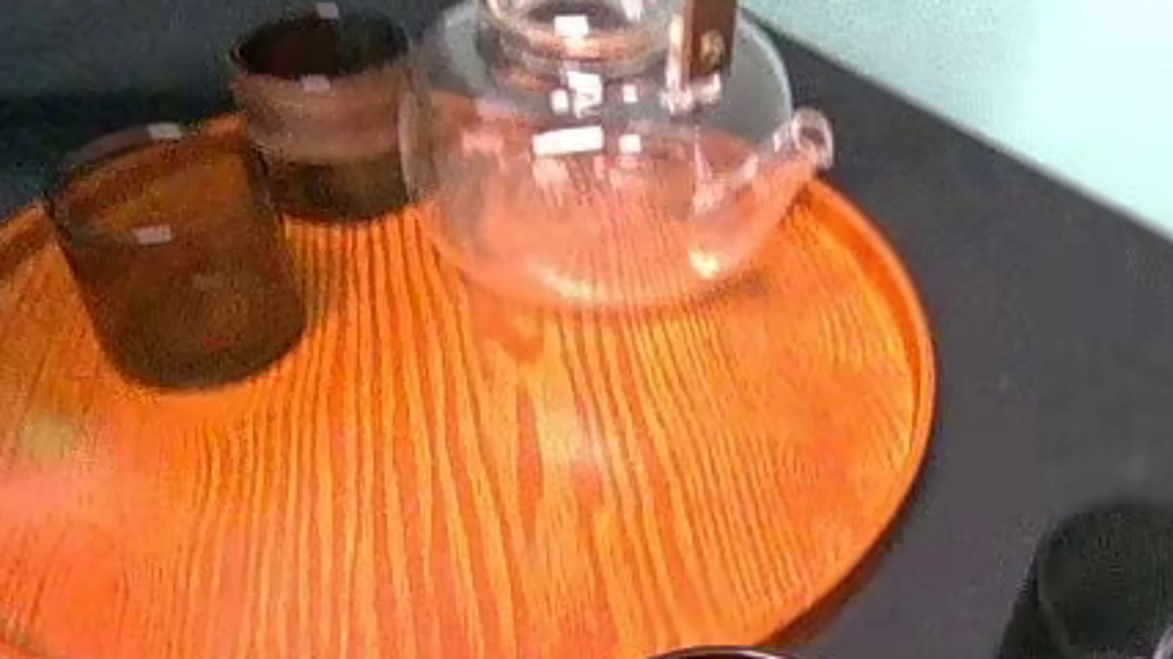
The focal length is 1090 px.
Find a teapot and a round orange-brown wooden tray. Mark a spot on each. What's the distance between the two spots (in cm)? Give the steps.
Teapot: pixel (605, 141), depth ≈ 34.0 cm
Round orange-brown wooden tray: pixel (347, 567), depth ≈ 29.8 cm
Difference across the image ≈ 14.7 cm
Depth difference = 34.0 − 29.8 = 4.2 cm
Distance = √(difference across the image² + depth difference²) = √(14.7² + 4.2²) = 15.3 cm
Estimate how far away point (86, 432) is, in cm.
33.1
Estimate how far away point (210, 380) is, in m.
0.346
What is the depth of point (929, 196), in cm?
46.0
